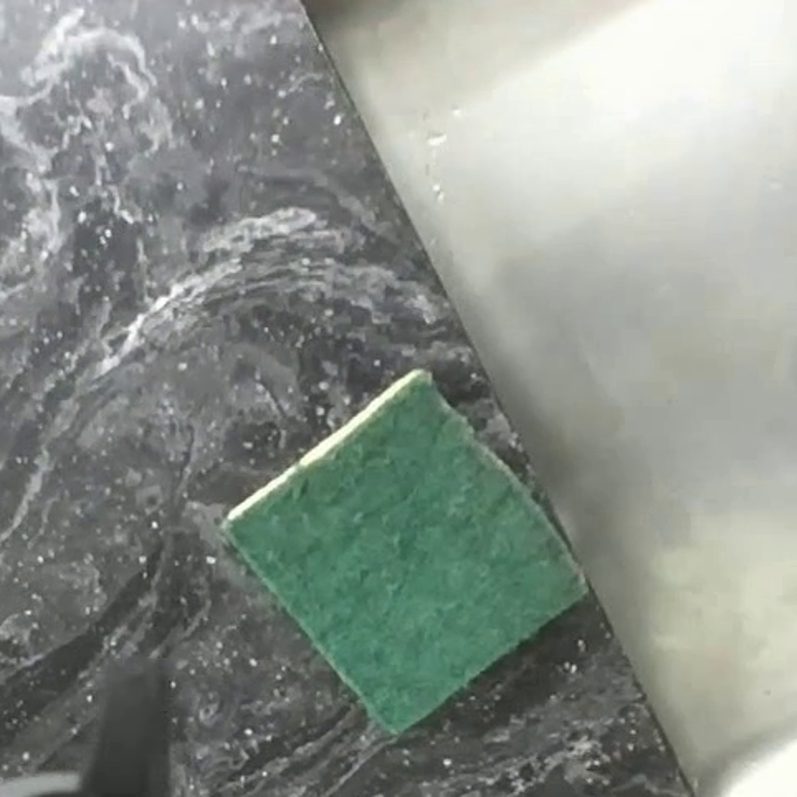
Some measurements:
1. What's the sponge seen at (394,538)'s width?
Approximately 72 mm
